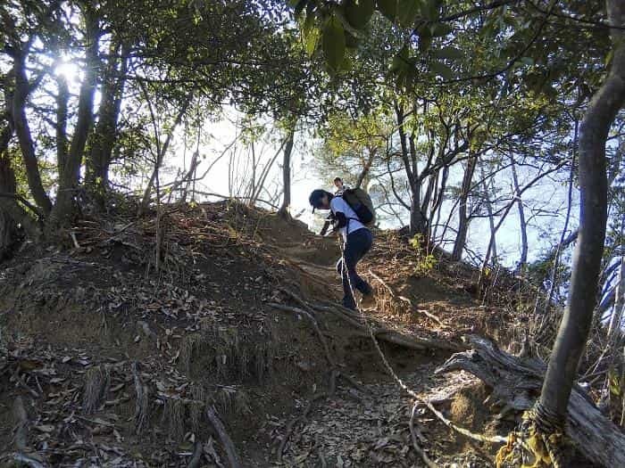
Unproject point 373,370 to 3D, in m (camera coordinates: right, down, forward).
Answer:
(0.71, 1.58, 5.27)

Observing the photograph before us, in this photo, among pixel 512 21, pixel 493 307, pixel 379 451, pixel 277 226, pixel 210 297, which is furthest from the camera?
pixel 277 226

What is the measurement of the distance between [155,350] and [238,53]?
145 inches

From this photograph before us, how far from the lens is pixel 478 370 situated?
3625 millimetres

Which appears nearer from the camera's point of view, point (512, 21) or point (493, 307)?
point (512, 21)

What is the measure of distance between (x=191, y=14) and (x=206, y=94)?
1164mm

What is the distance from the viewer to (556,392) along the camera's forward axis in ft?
8.23

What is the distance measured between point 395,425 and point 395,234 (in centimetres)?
692

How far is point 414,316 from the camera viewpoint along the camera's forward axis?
691 centimetres

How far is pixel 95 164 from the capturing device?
6555 millimetres

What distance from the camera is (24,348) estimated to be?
3963 mm

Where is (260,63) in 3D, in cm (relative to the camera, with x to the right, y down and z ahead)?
(-65, -212, 565)

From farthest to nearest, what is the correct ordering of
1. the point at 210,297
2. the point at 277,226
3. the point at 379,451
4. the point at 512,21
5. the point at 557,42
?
1. the point at 277,226
2. the point at 210,297
3. the point at 379,451
4. the point at 557,42
5. the point at 512,21

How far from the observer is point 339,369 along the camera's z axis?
5082 millimetres

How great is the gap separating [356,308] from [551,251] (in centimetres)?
564

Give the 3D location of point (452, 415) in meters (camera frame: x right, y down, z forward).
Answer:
(1.16, 1.52, 3.80)

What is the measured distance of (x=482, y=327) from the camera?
656 centimetres

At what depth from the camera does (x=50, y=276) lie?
4.77m

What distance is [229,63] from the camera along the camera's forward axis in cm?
575

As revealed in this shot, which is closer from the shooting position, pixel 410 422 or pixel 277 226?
pixel 410 422

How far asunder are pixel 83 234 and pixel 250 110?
260cm

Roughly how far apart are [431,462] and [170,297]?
10.2 feet

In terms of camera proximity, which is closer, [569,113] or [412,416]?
[412,416]
